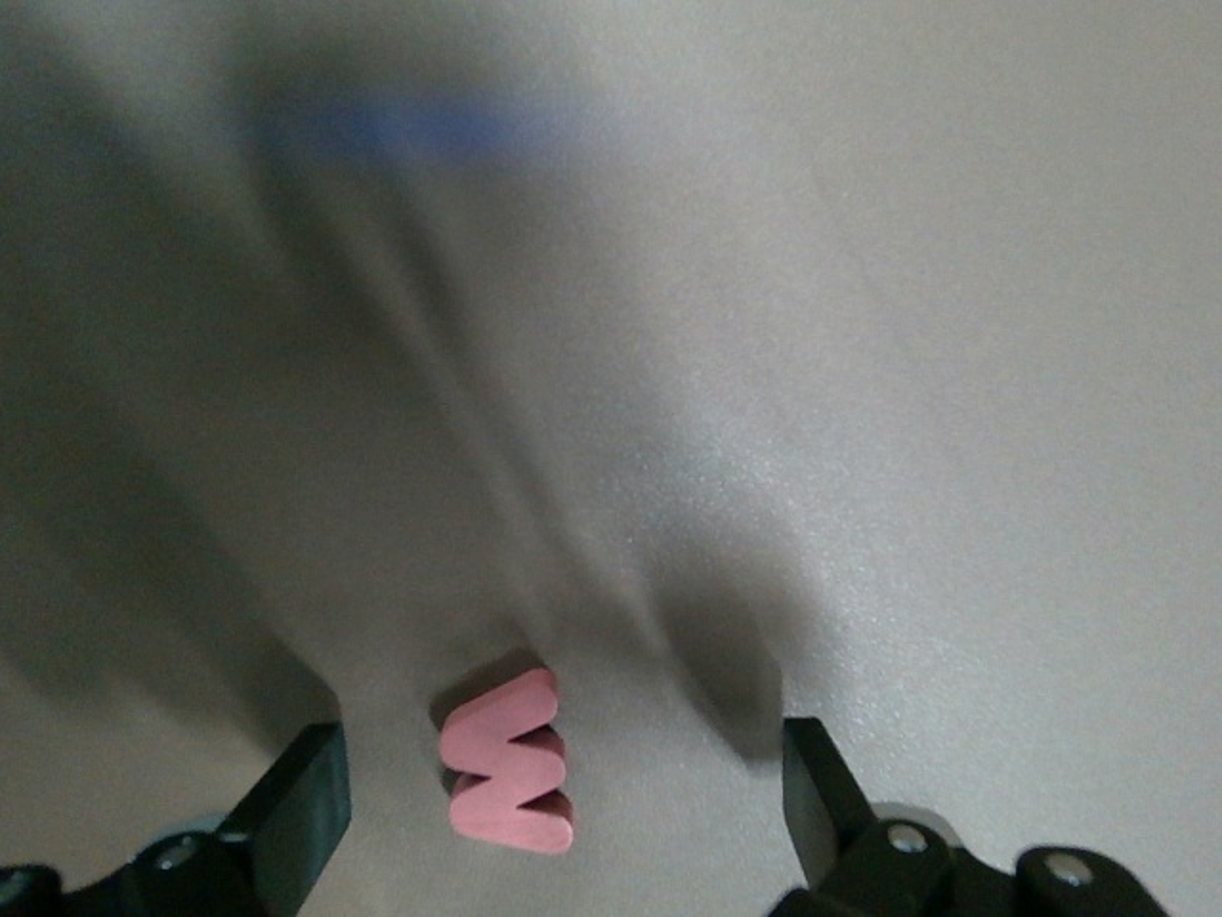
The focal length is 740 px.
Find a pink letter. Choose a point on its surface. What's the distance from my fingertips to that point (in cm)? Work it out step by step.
Where the fingertips would meet: pixel (566, 730), depth ~ 16.4 cm
Pink letter: pixel (510, 759), depth ~ 14.7 cm
Forward = object depth - fingertip depth = 14.7 - 16.4 = -1.7 cm
Right of the fingertips ~ -1.0 cm
Down from the fingertips ~ 0.0 cm
Total distance = sqrt(forward**2 + right**2 + down**2) = sqrt((-1.7)**2 + (-1.0)**2 + 0.0**2) = 2.0 cm
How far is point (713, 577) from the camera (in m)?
0.152
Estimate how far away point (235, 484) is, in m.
0.145
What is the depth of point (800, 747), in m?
0.134
